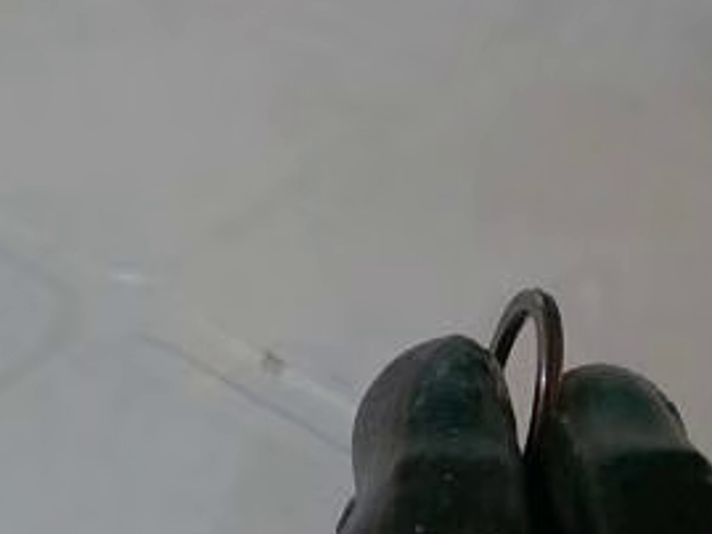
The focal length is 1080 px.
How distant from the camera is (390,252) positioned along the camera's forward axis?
166 mm

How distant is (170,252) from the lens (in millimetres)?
171

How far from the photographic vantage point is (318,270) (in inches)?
6.46

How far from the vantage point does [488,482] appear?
0.071 m

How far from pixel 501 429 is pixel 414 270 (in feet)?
0.268

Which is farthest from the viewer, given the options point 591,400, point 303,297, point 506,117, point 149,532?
point 506,117

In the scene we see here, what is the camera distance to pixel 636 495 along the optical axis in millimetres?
68

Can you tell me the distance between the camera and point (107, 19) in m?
0.231

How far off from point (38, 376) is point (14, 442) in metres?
0.012

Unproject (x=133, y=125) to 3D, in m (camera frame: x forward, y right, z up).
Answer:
(0.200, -0.040, 0.025)

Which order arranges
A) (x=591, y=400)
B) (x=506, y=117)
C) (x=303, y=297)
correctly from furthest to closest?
(x=506, y=117) → (x=303, y=297) → (x=591, y=400)

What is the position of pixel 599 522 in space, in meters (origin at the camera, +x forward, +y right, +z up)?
(0.067, 0.016, -0.017)

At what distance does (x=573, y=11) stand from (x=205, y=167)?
84 millimetres

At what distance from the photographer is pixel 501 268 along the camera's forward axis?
0.161 metres

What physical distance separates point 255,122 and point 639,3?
8.4cm

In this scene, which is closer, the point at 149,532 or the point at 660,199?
the point at 149,532

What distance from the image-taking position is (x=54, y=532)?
0.429ft

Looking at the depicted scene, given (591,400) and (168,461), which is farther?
(168,461)

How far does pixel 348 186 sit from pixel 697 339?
0.064 meters

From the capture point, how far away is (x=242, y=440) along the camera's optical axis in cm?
13.9

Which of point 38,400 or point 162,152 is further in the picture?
point 162,152

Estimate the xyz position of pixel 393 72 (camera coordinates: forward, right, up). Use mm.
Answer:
(207, 7, 36)

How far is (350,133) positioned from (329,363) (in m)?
0.057
